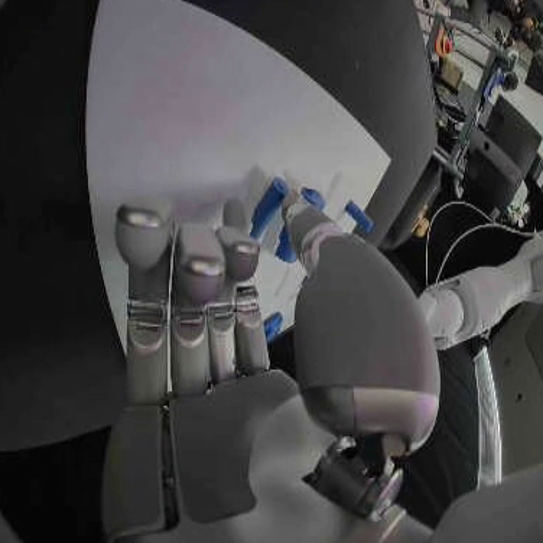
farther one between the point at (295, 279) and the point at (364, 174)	the point at (295, 279)
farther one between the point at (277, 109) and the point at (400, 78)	the point at (400, 78)
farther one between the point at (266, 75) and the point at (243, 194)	the point at (243, 194)
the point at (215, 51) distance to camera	74 millimeters
